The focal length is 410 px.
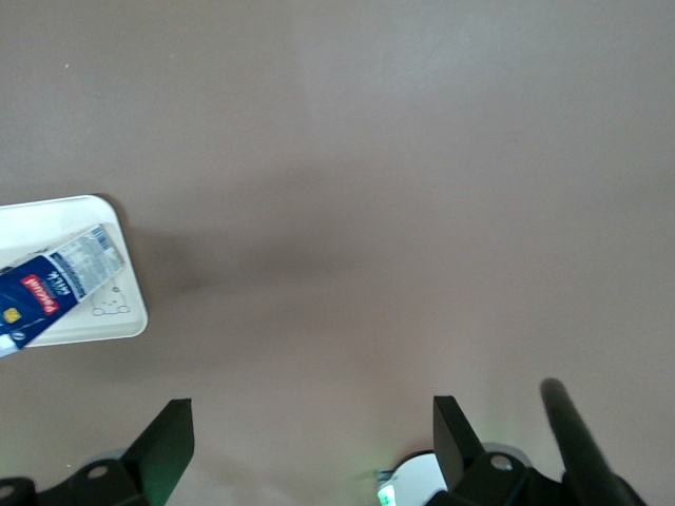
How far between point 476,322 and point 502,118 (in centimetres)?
28.5

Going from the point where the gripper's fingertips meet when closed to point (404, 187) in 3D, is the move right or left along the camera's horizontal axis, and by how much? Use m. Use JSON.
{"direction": "right", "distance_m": 0.095}

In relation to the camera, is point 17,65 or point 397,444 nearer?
point 17,65

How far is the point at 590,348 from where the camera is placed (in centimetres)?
60.7

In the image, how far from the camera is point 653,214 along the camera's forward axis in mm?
535

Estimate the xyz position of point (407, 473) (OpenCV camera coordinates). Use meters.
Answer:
(0.111, 0.363, 0.670)

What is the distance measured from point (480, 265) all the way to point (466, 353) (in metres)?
0.144

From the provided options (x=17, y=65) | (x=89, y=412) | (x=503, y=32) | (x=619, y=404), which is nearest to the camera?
(x=503, y=32)

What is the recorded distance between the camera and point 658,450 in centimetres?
66.3

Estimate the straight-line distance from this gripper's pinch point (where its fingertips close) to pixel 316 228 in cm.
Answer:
40.9

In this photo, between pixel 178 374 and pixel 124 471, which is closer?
pixel 124 471

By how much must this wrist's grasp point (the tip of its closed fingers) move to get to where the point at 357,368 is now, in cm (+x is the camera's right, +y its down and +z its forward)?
(3.7, 11.7, 47.0)

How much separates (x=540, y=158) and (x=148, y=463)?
541 mm

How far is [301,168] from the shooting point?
0.535 m

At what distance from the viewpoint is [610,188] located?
20.75 inches

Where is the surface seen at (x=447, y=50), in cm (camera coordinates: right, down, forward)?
(12.8, -24.3, 48.1)

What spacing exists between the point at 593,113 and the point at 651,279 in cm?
25.3

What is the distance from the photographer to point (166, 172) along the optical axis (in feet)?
1.781

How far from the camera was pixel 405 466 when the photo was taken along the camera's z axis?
0.680 meters

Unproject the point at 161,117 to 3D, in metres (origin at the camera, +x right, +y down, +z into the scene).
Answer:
(-0.228, -0.176, 0.520)

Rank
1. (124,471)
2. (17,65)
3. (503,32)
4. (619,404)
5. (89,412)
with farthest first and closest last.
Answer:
(89,412), (619,404), (17,65), (503,32), (124,471)

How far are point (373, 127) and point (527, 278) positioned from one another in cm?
30.2

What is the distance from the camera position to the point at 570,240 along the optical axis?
55.2 cm

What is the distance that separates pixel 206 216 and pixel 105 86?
0.659ft

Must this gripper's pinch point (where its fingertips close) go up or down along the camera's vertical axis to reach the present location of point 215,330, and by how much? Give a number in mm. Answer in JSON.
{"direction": "down", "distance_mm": 56}

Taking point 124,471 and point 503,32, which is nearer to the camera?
point 124,471

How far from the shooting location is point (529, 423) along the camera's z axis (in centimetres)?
65.7
